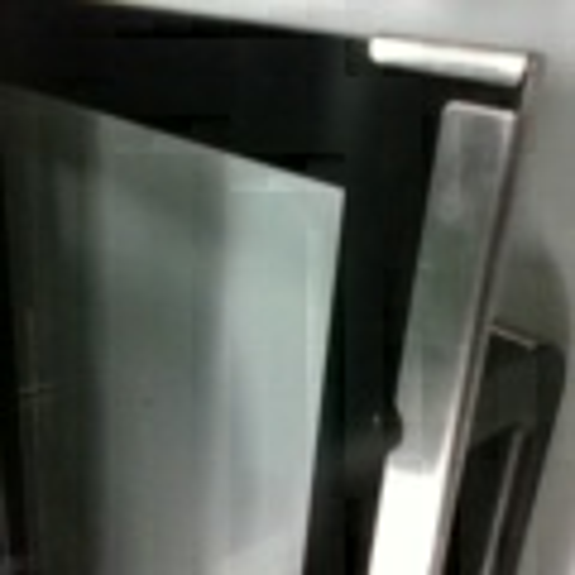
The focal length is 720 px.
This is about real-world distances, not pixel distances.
How far does point (107, 241) sit from point (304, 59)? Round it.

About 0.13 meters

Give an estimate of the distance between point (395, 433) and point (198, 457). Round it.

About 0.13 meters

Distance of point (141, 26) from the lens? Round it.

About 0.15 meters

Depth reading at point (198, 457)? Round it.

About 0.24 meters

Next, the distance between point (141, 26) and point (452, 160). Round it.

About 0.08 meters

how far away is point (304, 59) from the camera in this shot
Round it.

About 0.12 meters

